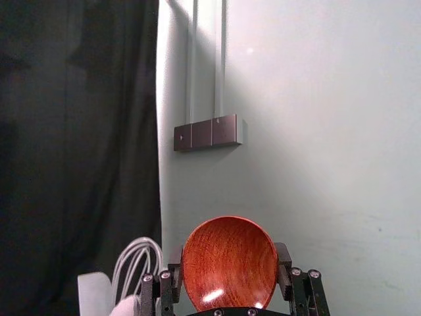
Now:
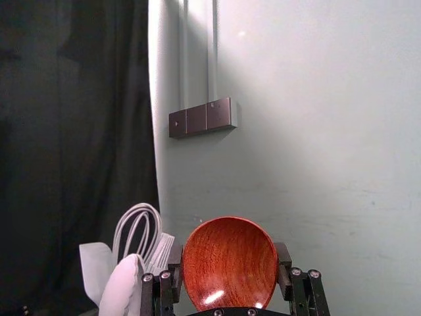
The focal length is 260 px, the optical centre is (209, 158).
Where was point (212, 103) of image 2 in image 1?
[217, 119]
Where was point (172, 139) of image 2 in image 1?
[176, 152]
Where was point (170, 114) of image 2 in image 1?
[176, 128]
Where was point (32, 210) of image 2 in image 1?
[33, 221]
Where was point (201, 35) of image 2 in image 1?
[209, 51]
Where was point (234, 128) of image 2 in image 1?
[239, 145]
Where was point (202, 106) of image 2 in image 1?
[208, 122]
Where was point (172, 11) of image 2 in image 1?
[181, 26]
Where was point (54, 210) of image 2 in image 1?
[54, 221]
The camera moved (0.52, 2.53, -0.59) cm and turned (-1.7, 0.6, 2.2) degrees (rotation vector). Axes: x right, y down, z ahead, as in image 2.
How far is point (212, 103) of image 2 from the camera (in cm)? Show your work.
Match in image 1: (217, 119)
Lens distortion: small
Without the rotation = (217, 119) rotated by (1.7, -0.6, -2.2) degrees = (213, 111)
Parallax in y = 111 − 103 = 8 px, too small to triangulate
Depth by eye ≈ 81.8 cm
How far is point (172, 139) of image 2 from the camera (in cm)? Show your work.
Match in image 1: (176, 152)
Lens distortion: small
Without the rotation = (176, 152) rotated by (1.7, -0.6, -2.2) degrees = (173, 146)
Parallax in y = 146 − 139 = 7 px, too small to triangulate
Depth by eye ≈ 96.3 cm
